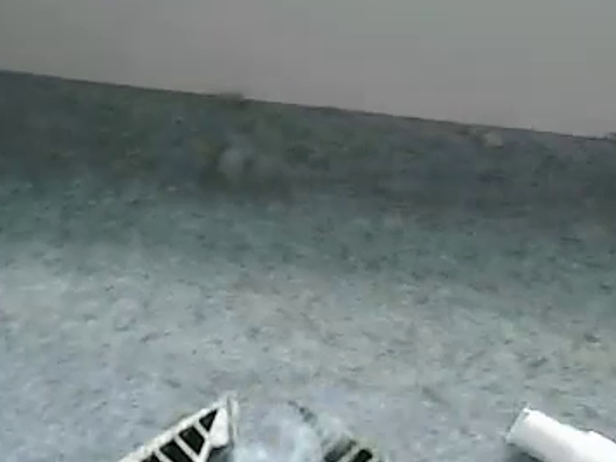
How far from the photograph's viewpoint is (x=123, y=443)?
0.934 ft

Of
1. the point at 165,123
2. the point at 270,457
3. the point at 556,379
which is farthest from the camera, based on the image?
the point at 165,123

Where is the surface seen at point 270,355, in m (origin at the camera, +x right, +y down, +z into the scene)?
(-0.016, 0.053, 0.326)

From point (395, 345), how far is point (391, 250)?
6.4 centimetres

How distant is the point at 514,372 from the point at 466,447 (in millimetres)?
48

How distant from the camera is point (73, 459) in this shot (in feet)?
0.91

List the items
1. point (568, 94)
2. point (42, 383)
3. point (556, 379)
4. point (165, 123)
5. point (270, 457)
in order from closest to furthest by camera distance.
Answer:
1. point (270, 457)
2. point (42, 383)
3. point (556, 379)
4. point (165, 123)
5. point (568, 94)

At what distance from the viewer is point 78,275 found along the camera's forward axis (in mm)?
353

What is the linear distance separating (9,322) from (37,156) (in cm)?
12.3

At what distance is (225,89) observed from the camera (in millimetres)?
496

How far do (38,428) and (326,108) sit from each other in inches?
10.72

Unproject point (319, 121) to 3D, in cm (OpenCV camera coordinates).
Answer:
(0.7, -6.4, 47.2)

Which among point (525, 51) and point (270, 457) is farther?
point (525, 51)

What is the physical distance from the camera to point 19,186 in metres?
0.40

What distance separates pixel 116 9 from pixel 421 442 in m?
0.31

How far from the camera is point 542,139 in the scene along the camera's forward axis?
478 millimetres

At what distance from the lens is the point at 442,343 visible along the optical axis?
1.121 ft

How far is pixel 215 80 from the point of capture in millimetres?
492

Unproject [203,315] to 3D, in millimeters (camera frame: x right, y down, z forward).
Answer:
(-46, 37, 341)

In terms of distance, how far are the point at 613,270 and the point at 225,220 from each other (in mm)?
193

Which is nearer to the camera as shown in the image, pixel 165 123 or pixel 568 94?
pixel 165 123

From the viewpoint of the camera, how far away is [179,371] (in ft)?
1.03

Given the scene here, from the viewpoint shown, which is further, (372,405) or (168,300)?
(168,300)
